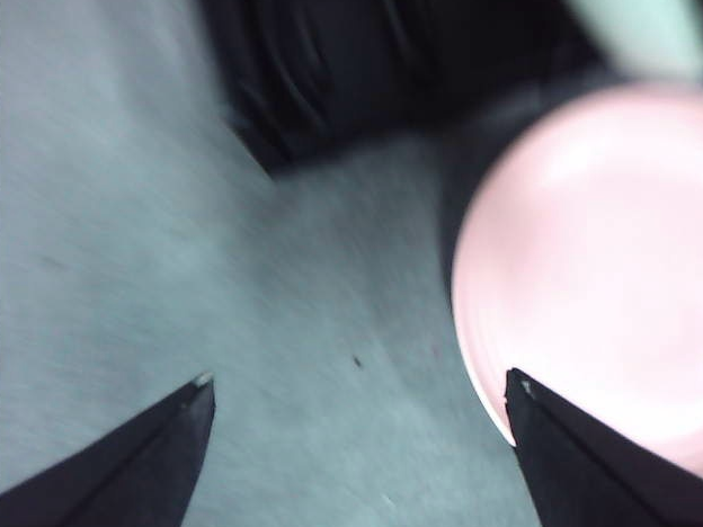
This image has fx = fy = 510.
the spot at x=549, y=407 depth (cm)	10.0
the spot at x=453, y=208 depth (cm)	28.5
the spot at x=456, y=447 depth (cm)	27.2
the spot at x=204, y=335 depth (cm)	28.6
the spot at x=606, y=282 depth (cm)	27.0
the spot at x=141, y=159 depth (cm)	30.0
